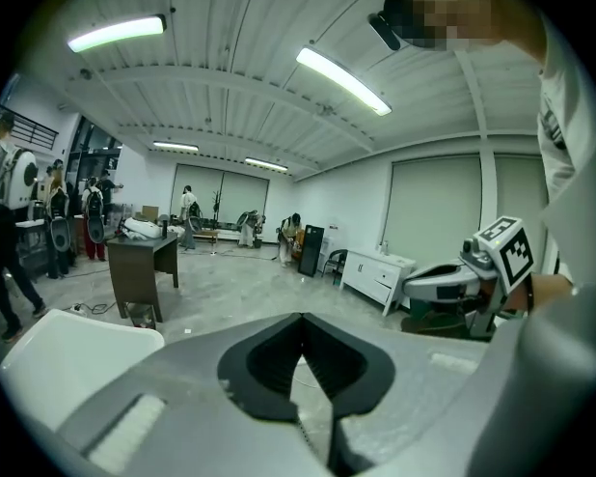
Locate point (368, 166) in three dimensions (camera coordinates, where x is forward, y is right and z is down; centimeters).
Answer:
(264.7, 146.9, -148.6)

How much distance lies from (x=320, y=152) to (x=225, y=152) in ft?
9.003

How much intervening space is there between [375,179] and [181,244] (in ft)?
16.943

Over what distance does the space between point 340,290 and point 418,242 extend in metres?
1.500

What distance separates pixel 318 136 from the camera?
251.3 centimetres

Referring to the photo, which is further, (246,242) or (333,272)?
(246,242)

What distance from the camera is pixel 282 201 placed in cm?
512.2

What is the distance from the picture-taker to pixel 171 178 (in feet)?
11.676

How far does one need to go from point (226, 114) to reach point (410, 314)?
452.3 centimetres

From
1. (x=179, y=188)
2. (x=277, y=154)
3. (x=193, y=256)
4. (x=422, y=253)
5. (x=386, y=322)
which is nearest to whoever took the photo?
(x=386, y=322)

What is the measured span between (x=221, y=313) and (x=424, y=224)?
2987 millimetres

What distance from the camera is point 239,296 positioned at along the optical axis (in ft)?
5.786

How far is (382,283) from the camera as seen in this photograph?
1795 mm

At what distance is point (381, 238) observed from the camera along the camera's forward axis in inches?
96.07

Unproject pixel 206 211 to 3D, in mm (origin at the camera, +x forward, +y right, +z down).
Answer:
(4269, -3005, -877)

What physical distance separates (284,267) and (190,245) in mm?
2631

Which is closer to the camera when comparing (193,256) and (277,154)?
(193,256)

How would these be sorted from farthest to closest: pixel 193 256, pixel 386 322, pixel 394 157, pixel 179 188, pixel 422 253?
pixel 179 188, pixel 193 256, pixel 394 157, pixel 422 253, pixel 386 322

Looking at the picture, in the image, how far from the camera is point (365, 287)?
79.55 inches

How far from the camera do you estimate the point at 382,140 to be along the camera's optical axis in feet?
6.894

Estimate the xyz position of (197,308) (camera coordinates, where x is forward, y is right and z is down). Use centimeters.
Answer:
(132.1, -111.3, 77.9)

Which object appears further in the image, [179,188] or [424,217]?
[179,188]

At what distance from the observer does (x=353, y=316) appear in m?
1.674
